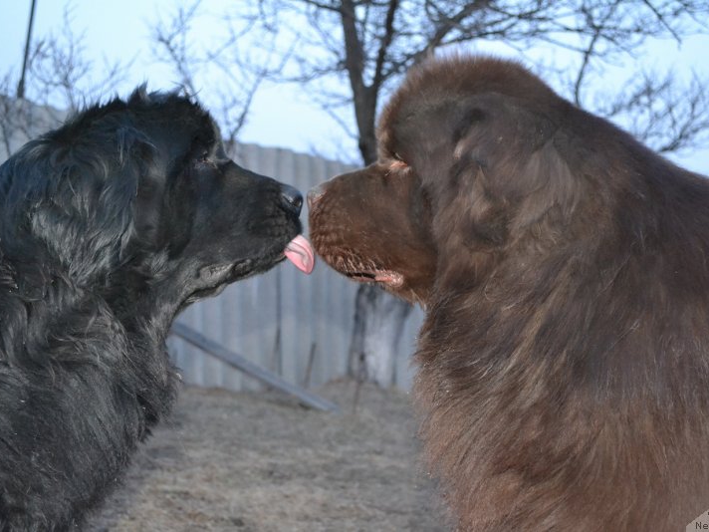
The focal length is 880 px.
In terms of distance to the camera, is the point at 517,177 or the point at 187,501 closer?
the point at 517,177

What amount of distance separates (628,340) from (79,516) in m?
1.85

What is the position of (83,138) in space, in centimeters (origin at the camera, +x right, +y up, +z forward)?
(-91, 43, 294)

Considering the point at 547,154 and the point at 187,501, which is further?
the point at 187,501

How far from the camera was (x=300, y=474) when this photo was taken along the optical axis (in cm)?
637

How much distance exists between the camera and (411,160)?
296cm

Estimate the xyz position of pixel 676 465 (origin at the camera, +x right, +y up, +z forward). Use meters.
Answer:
(0.85, -0.53, 2.34)

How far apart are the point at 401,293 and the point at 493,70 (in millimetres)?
858

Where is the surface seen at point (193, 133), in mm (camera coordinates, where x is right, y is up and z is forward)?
(-588, 486, 3219)

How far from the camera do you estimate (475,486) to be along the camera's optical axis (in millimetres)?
2700

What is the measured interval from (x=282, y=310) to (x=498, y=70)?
777cm

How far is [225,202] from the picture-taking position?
3.31m

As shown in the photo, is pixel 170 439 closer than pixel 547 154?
No

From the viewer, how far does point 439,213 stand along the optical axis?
2855 mm

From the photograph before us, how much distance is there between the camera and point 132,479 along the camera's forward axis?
18.4ft

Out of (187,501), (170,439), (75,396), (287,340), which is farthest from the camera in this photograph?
(287,340)

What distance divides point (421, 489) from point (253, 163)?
16.6 feet

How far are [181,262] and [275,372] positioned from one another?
7.26 meters

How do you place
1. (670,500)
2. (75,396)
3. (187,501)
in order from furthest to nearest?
(187,501) → (75,396) → (670,500)

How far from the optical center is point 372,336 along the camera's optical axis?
10.2m

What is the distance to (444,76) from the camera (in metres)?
2.96

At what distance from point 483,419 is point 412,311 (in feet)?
28.7

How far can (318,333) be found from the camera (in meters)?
11.0
